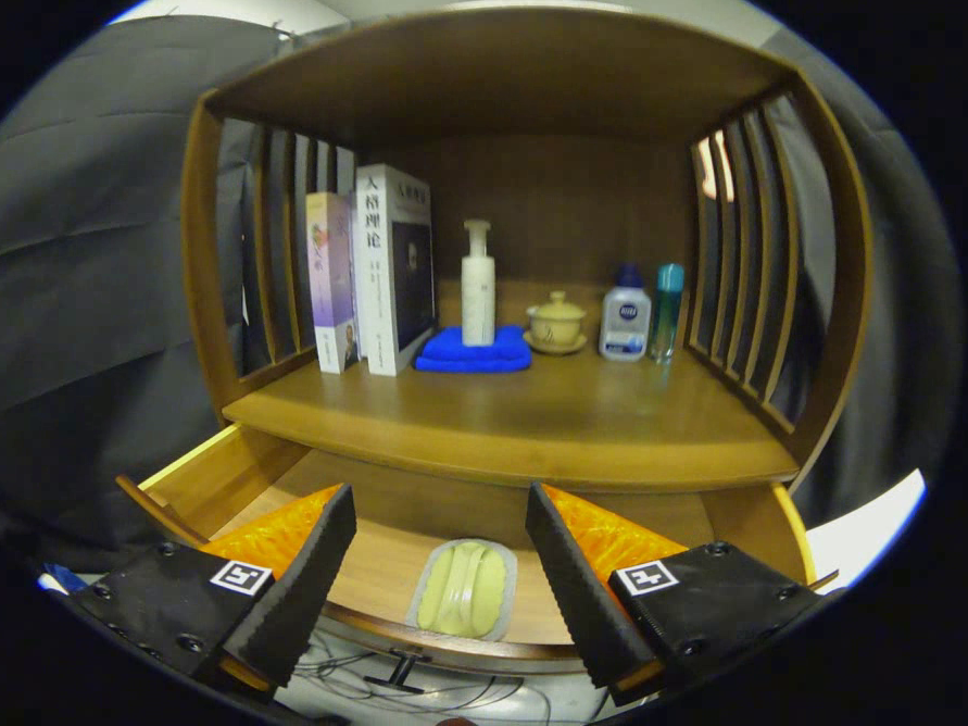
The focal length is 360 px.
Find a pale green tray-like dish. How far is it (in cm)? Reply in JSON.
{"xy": [464, 589], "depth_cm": 20.1}
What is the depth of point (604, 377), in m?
0.380
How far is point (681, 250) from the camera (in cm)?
43.9
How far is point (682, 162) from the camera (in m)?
0.389
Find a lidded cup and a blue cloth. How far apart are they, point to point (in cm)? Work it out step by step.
Lidded cup: pixel (555, 324), depth: about 43.8 cm
Blue cloth: pixel (470, 352), depth: about 41.8 cm
Gap across the image: about 11.7 cm
Depth gap = 43.8 - 41.8 = 2.0 cm
Total distance = sqrt(gap across the image^2 + depth gap^2) = sqrt(11.7^2 + 2.0^2) = 11.9 cm
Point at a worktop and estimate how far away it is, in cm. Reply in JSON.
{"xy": [506, 423], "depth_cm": 29.6}
